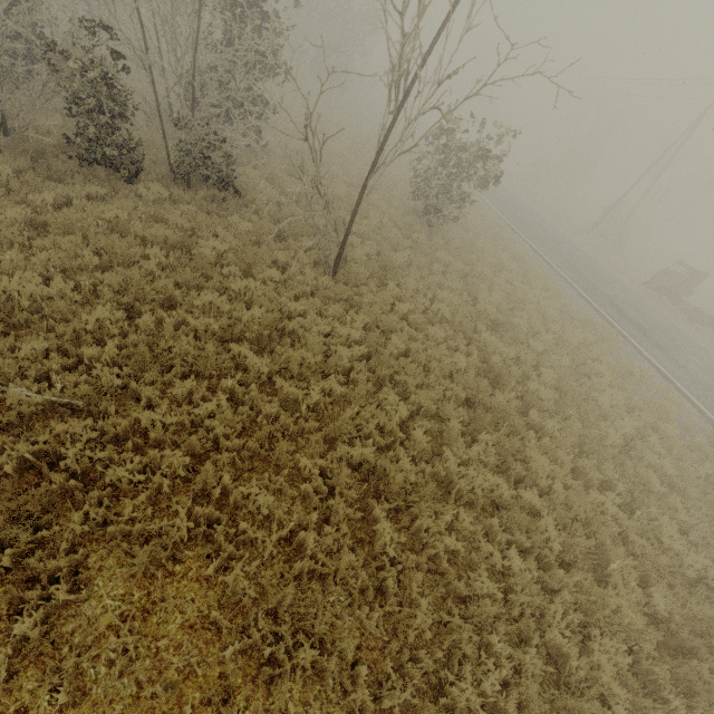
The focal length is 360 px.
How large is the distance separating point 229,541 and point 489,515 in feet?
14.6

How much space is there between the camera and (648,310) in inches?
774

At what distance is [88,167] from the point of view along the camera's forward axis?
30.7 feet

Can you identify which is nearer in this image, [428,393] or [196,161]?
[428,393]

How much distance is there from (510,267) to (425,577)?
14764 millimetres

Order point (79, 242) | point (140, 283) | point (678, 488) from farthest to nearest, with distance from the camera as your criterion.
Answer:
point (678, 488) → point (79, 242) → point (140, 283)

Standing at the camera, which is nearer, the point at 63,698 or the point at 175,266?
the point at 63,698

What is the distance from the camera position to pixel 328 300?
9398mm

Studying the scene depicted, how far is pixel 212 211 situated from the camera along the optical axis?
34.7ft

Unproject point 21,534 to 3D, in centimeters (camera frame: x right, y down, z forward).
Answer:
(-355, 188, 378)

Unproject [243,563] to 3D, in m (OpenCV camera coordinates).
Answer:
(-1.41, 2.57, 4.43)

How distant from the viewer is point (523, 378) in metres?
9.52

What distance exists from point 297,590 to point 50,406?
13.9ft

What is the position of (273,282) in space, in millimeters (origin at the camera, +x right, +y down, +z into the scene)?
(-2144, -1914, 9211)

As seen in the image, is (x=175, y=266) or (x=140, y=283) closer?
(x=140, y=283)

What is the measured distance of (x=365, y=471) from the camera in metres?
5.94

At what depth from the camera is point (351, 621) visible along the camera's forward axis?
4523 millimetres

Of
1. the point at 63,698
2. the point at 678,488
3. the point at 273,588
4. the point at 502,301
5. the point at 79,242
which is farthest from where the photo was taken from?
the point at 502,301

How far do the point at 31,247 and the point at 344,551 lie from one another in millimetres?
8388

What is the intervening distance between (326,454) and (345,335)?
292 cm

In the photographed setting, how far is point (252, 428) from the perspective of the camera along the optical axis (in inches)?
237

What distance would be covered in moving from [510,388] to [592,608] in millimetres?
4624
